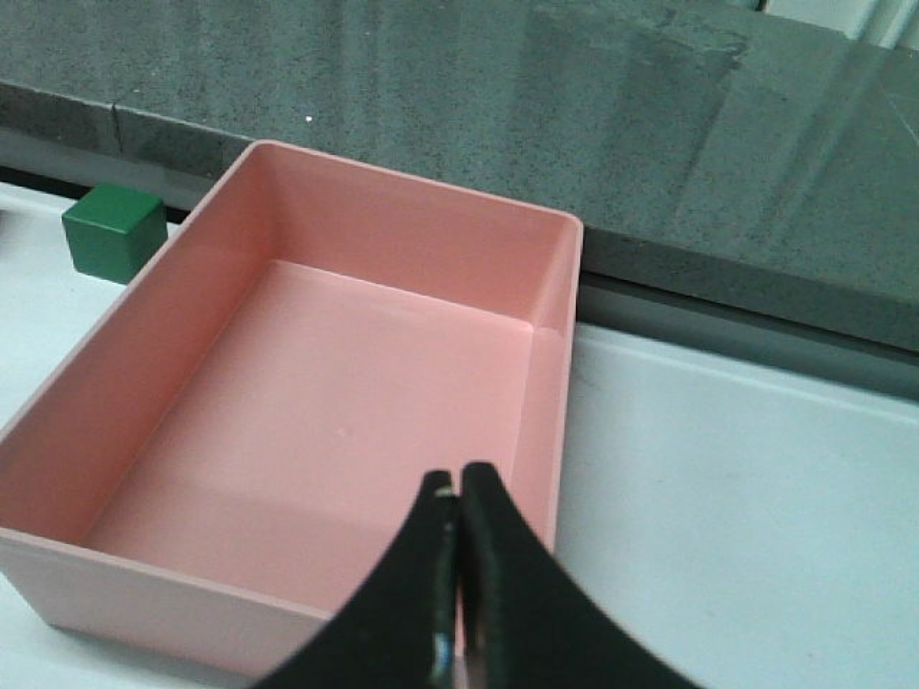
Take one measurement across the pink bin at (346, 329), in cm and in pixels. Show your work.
True span ≈ 23.9 cm
Opposite edges: (67, 360), (558, 481)
Span in the image = √((558 - 67)² + (481 - 360)²) = 506 px
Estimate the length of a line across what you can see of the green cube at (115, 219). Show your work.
True span ≈ 6.8 cm
Opposite edges: (100, 277), (124, 187)
Span in the image = √((124 - 100)² + (277 - 187)²) = 93 px
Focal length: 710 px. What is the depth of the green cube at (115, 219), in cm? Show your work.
Distance from the camera = focal length · true span / span in the image = 710 · 6.8 / 93 = 51.9 cm
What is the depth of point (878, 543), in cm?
46.4
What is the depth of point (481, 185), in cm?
52.2
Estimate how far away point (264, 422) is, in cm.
44.3
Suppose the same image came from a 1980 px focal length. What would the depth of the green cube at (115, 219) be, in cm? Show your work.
Distance from the camera = focal length · true span / span in the image = 1980 · 6.8 / 93 = 144.8 cm
